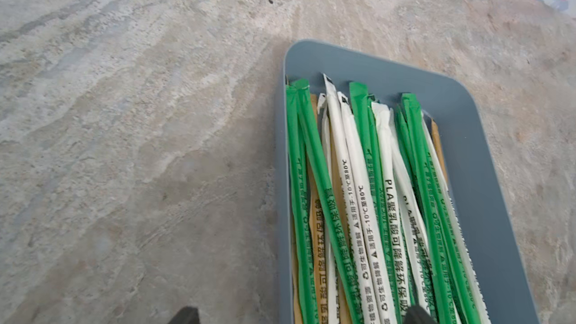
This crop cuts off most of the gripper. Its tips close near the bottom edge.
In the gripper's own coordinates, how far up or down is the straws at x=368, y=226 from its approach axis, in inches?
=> Down: 2.0 in
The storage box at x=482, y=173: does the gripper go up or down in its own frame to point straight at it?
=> Down
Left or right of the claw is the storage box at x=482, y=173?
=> Right
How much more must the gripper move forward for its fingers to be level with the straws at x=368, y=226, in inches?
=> Approx. 3.8 in
